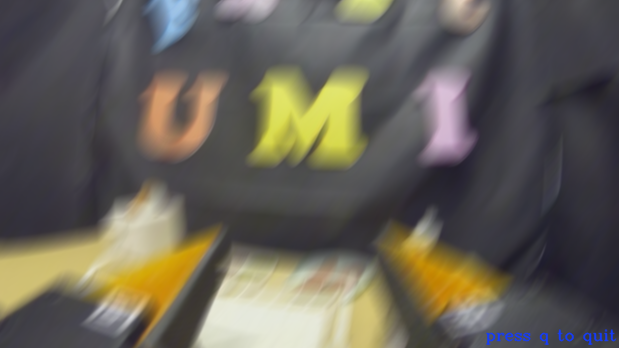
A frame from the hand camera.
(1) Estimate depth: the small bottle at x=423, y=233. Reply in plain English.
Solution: Close to 62.7 centimetres.
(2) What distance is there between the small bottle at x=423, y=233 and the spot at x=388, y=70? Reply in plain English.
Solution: About 63.9 centimetres, straight-line.
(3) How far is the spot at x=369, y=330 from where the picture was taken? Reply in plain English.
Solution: Maybe 46.9 centimetres.
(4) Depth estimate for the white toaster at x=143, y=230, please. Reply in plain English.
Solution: It's 64.7 centimetres away.
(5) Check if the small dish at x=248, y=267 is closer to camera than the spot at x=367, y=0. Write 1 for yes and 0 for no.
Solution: 1
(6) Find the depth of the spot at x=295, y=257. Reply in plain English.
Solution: Close to 97.8 centimetres.
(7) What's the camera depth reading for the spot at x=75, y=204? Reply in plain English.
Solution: The spot at x=75, y=204 sits about 92.2 centimetres away.
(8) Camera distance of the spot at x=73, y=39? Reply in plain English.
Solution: I'd estimate 77.9 centimetres.
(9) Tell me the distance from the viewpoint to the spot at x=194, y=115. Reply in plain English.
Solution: Approximately 101.6 centimetres.
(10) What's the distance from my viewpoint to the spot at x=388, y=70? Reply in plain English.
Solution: Somewhere near 93.7 centimetres.
